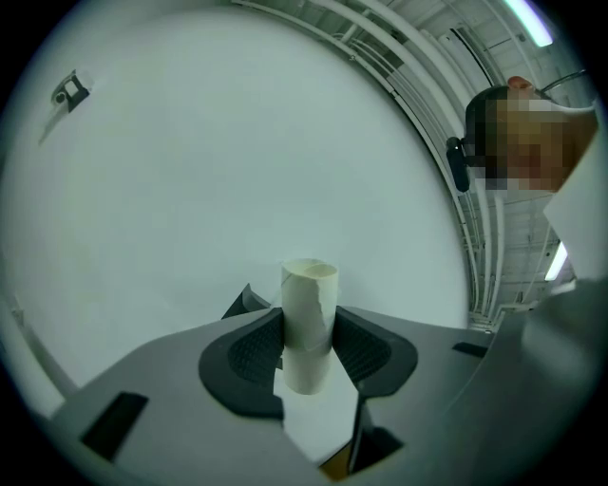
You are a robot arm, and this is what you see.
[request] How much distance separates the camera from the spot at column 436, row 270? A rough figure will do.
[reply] 67 cm
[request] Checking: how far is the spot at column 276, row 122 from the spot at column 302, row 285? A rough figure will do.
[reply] 42 cm
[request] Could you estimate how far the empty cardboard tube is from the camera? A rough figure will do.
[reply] 8 cm
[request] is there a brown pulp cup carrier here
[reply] No
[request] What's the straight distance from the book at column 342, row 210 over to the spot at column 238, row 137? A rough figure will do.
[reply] Not in frame
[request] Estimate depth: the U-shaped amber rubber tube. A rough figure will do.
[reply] No U-shaped amber rubber tube visible
